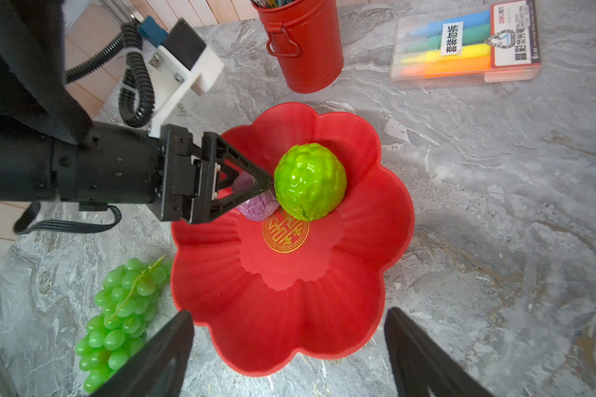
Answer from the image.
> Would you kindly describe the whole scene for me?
A black robotic gripper reaches over a red, scalloped dish that holds a bumpy green object and a small purple one. A bunch of green grapes lies to the left of the dish on a grey, marble-like surface. A red container and a clear case of colourful markers stand near the top of the view.
> fingertips to the small purple ball at pixel 259,209, forward component along the gripper's pointing direction only in m?
0.150 metres
> Is the small purple ball at pixel 259,209 positioned to the left or right of the gripper in this frame?
left
> Would the gripper still be short of the bumpy lime-green ball at pixel 311,180 after advancing 0.06 metres in the direction it points?
yes
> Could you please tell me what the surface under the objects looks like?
The objects are resting on a grey surface with a marble-like pattern.
> Before grasping the bumpy lime-green ball at pixel 311,180, what lateral and vertical alignment move is needed in m?
right: 0.025 metres, up: 0.008 metres
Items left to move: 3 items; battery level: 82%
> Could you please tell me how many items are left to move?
There are 3 items left to move.
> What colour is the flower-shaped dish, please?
The flower-shaped dish is red.
